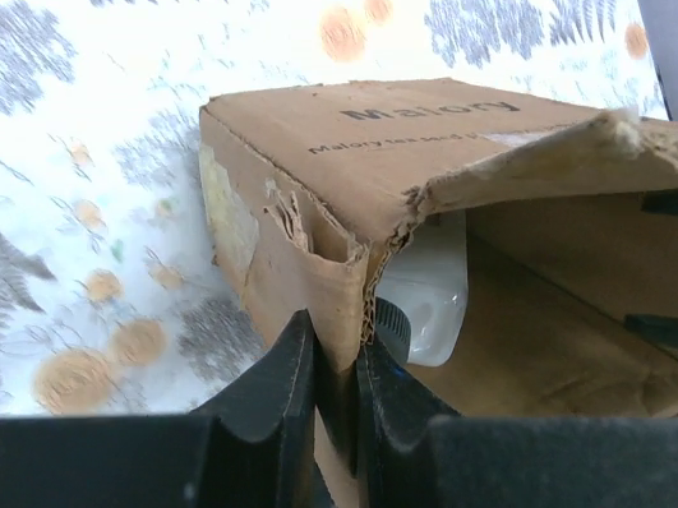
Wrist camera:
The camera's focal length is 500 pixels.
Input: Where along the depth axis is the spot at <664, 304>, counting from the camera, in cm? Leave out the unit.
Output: 21.5
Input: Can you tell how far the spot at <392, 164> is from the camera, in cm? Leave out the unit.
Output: 14.6
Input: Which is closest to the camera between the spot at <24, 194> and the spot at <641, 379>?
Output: spot at <641, 379>
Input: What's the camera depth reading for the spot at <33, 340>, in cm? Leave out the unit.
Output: 27.4
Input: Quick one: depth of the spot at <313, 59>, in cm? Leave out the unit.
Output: 35.4
